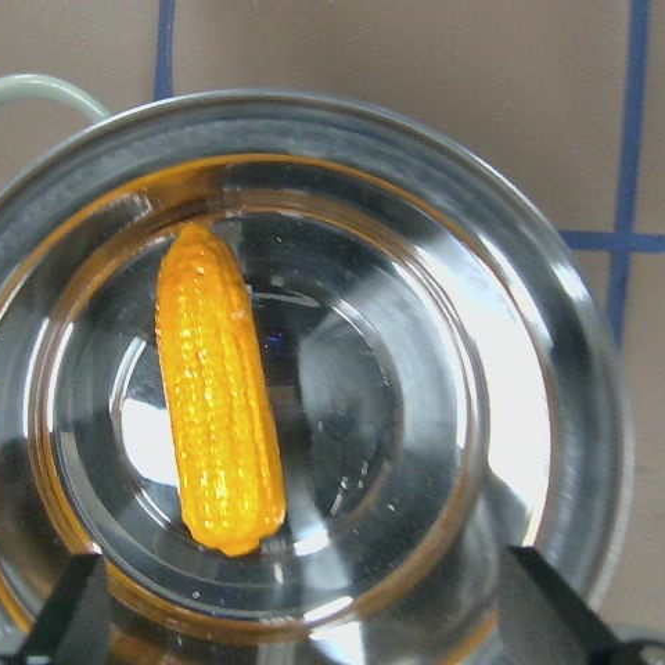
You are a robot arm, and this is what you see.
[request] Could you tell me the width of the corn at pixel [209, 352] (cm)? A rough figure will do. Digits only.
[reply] 4
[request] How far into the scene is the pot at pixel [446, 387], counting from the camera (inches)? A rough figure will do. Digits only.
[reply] 11
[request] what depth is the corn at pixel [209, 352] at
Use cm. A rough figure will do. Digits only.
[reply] 26
